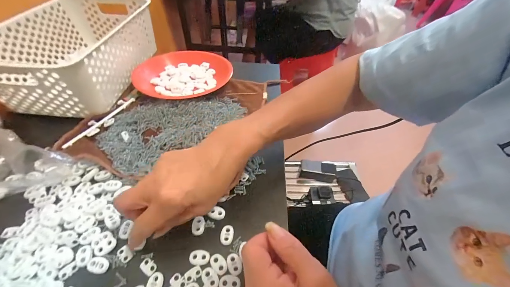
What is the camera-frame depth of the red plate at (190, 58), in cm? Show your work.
Opposite edges: (131, 75), (232, 75)
Physical size across the line of sight: about 21.7 cm
Apparent size = 232 - 131 = 101 px
Focal length: about 220 px
Distance from the camera = focal length * physical size / apparent size = 220 * 21.7 / 101 = 47.3 cm
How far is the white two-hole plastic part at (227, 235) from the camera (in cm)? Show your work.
Opposite edges: (228, 225), (225, 245)
Physical size across the line of sight: about 2.5 cm
Apparent size = sqrt((228 - 225)^2 + (245 - 225)^2) = 20 px
Distance from the camera = focal length * physical size / apparent size = 220 * 2.5 / 20 = 27.5 cm
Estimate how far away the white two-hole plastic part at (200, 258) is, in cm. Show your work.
Opposite edges: (189, 257), (209, 257)
Physical size across the line of sight: about 2.3 cm
Apparent size = 209 - 189 = 20 px
Distance from the camera = focal length * physical size / apparent size = 220 * 2.3 / 20 = 25.3 cm
